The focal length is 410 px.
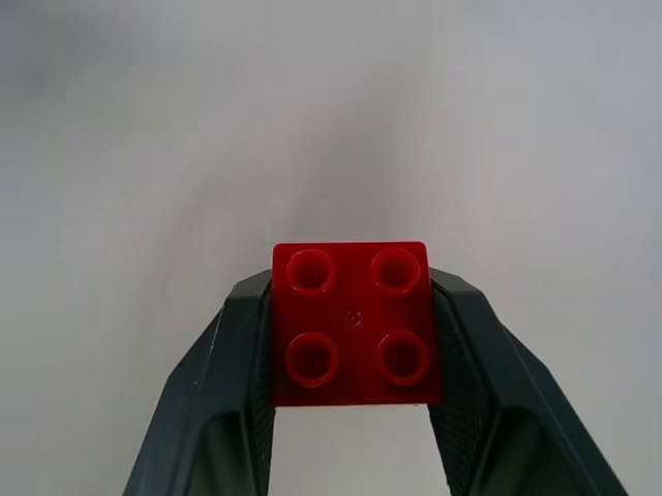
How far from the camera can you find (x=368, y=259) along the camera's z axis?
82mm

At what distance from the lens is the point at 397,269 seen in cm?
8.3

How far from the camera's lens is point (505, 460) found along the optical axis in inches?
2.38

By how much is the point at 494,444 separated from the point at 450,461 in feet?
0.053

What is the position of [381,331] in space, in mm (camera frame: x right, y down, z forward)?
(11, 16, 78)

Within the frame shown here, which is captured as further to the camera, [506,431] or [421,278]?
[421,278]

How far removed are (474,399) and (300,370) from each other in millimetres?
30

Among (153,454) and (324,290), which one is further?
(324,290)

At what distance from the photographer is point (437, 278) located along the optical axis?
84 millimetres

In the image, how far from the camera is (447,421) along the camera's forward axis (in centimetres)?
7.3

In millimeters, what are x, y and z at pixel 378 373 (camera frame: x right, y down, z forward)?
(10, 24, 75)

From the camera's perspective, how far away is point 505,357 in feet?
0.206

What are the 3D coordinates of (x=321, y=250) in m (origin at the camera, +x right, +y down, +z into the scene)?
(-0.001, 0.001, 0.082)

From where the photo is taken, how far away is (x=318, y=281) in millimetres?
83

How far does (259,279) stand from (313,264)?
1.2cm

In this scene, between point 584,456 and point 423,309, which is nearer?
point 584,456

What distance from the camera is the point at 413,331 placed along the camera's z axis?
0.078m

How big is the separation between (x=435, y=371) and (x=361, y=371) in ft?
0.045

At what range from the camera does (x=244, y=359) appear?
6.3cm

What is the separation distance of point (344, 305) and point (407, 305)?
12 mm
